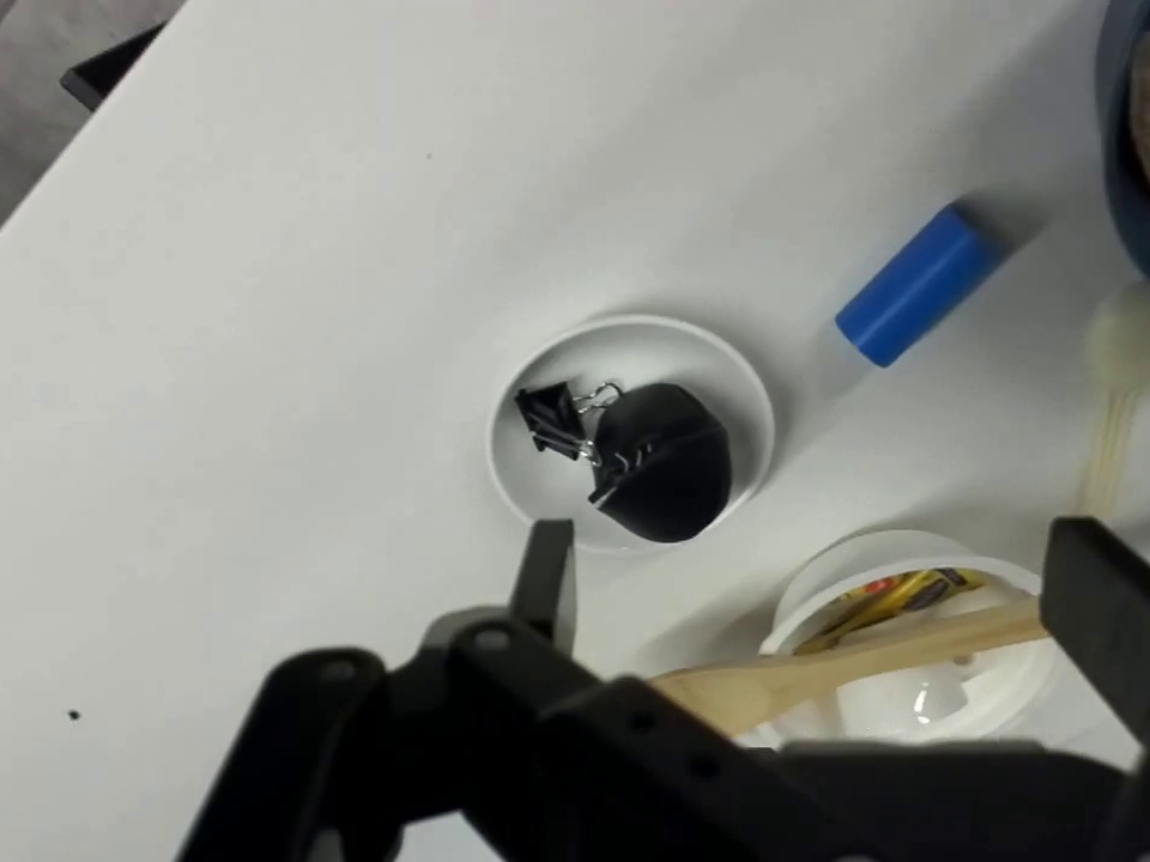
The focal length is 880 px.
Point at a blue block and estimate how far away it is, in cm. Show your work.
Location: (917, 285)
Opposite edges: (858, 349), (977, 230)
Size in the image = sqrt((977 - 858)**2 + (349 - 230)**2) = 168 px
Real size ~ 5.9 cm
Depth = focal length * real size / size in the image = 880 * 5.9 / 168 = 30.9 cm
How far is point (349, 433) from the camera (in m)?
0.374
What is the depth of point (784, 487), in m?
0.414
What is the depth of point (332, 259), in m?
0.327
